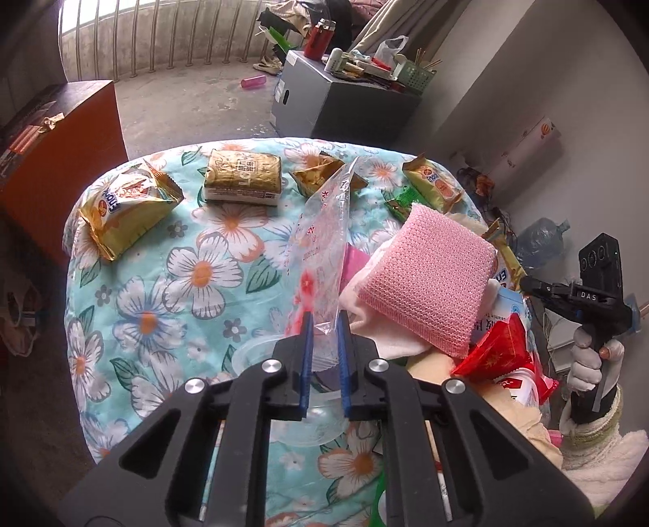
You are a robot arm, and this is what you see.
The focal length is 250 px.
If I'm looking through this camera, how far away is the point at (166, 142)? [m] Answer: ~0.851 m.
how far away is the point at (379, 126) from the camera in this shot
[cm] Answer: ~104.0 cm.
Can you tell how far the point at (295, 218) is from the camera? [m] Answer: ~0.238 m.
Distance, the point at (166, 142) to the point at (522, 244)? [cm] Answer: ~200.3 cm.
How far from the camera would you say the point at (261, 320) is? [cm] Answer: ~18.0 cm.
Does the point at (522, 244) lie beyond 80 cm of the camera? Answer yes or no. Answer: Yes.
